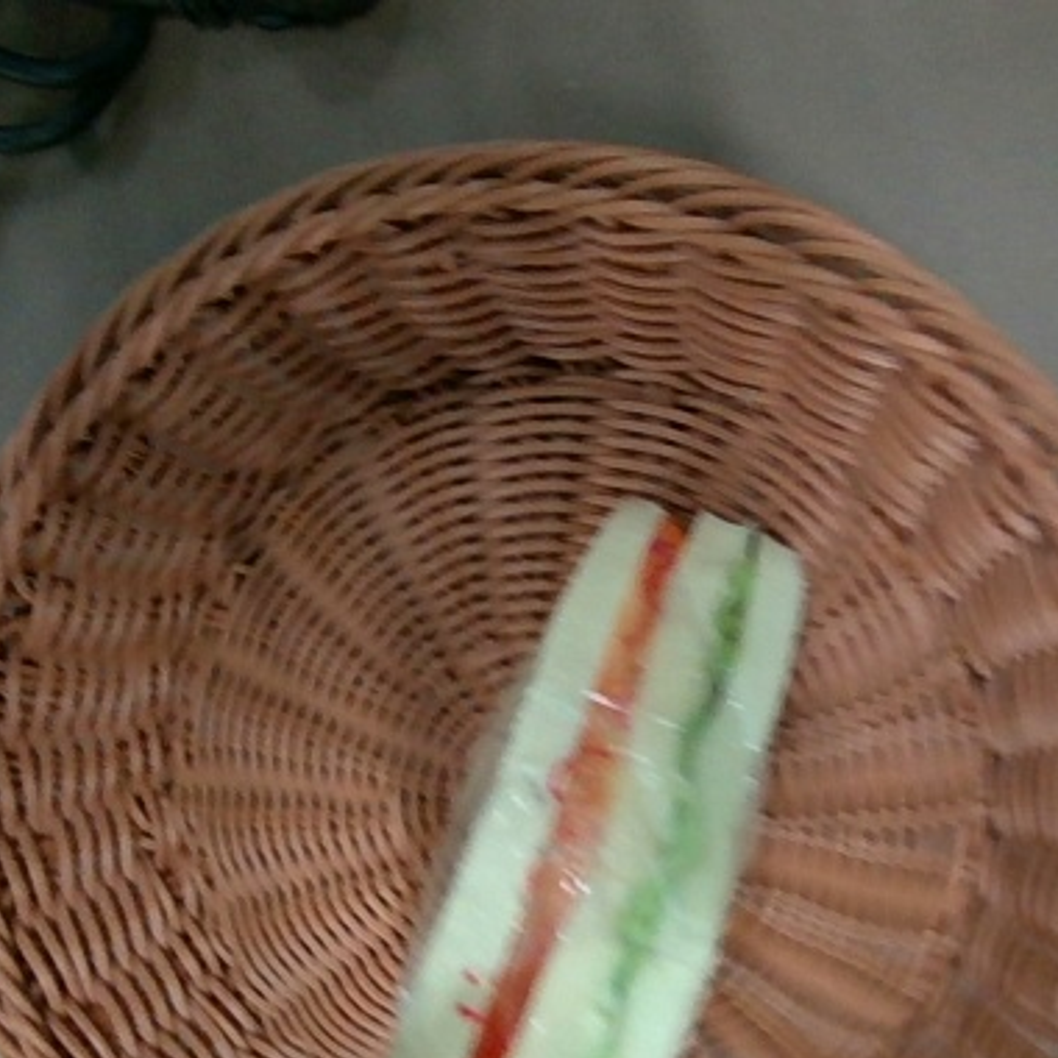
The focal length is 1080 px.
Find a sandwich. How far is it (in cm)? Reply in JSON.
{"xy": [605, 867], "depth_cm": 20.7}
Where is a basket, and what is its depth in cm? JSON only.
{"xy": [162, 555], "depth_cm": 27.4}
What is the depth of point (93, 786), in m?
0.281
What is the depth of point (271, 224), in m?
0.233
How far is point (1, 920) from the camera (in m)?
0.265
